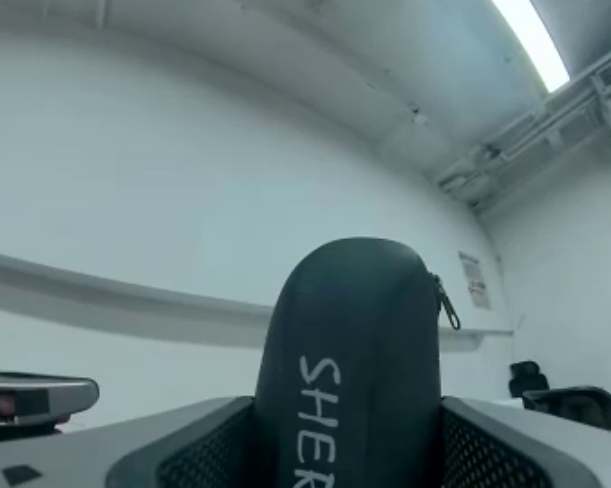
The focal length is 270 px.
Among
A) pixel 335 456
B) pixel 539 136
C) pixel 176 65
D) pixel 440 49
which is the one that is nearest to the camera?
pixel 335 456

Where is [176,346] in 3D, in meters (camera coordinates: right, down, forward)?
(-0.529, 0.399, 1.023)

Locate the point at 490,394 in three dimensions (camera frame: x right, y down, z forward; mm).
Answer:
(1526, 1262, 1754)

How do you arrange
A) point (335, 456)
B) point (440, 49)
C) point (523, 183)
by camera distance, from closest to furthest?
point (335, 456) → point (440, 49) → point (523, 183)

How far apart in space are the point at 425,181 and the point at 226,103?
6.405ft

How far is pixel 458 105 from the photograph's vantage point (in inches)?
82.41

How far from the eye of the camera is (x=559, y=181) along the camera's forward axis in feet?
7.079

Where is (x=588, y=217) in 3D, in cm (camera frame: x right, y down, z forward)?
(270.4, -32.1, 181.8)

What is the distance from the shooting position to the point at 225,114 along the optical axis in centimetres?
156.7

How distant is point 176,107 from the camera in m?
1.400

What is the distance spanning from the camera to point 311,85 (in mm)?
1967

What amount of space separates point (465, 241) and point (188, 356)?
255.8 centimetres

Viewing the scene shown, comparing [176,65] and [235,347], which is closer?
[235,347]

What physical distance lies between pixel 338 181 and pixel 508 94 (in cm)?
184.6

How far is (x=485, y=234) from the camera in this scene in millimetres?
2842

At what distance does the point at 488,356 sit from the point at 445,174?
1854 mm

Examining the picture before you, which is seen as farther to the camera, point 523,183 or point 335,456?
point 523,183

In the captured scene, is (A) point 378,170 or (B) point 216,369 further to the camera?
(A) point 378,170

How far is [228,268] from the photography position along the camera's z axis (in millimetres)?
1123

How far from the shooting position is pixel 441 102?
6.875 ft

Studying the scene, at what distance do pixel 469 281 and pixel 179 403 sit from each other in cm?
230.1

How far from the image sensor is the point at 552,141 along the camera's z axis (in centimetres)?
213.1

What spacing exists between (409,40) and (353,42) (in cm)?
42.3
